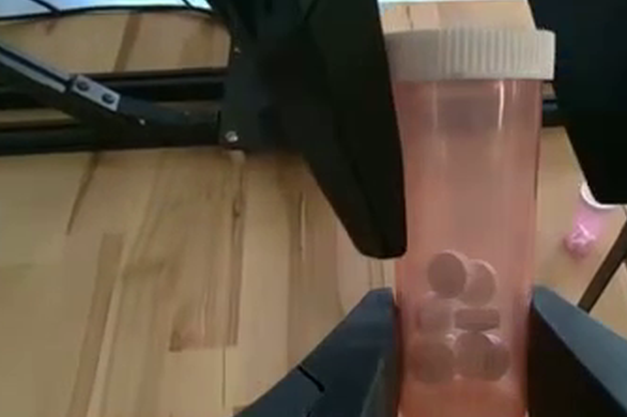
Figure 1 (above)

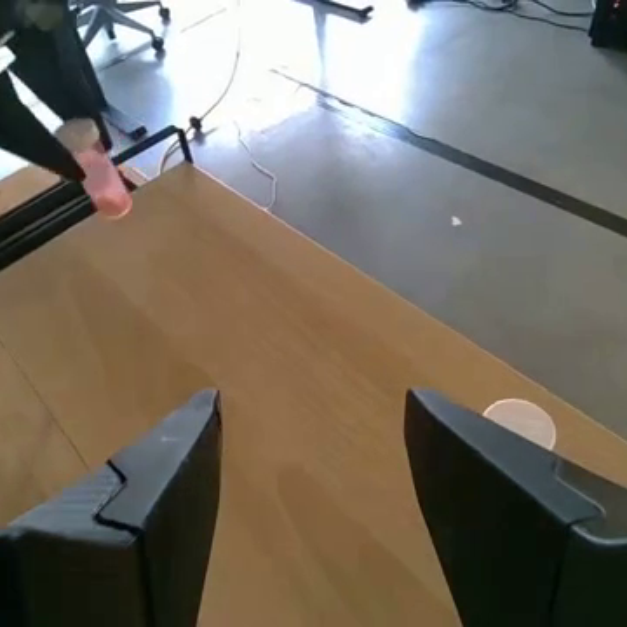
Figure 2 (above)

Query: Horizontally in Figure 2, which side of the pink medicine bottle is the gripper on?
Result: right
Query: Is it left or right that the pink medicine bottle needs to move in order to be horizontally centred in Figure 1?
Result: left
